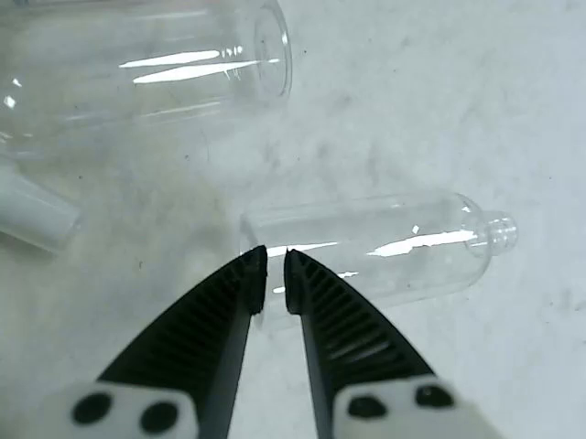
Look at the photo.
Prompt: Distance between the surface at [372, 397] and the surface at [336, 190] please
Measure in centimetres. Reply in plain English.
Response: The real-world distance between the surface at [372, 397] and the surface at [336, 190] is approximately 13.7 cm.

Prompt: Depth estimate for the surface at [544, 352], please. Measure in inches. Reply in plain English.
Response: The surface at [544, 352] is at a depth of 9.5 in.

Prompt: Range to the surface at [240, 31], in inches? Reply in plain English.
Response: In this image, the depth of the surface at [240, 31] is roughly 7.5 in.

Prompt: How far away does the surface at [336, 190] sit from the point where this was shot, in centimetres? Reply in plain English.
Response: Along the camera's viewing axis, the surface at [336, 190] is 20.7 cm out.

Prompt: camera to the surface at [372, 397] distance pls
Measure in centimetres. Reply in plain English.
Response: Measured from the camera, the surface at [372, 397] is 7.9 cm away.

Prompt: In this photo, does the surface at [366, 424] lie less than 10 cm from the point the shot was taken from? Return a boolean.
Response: true

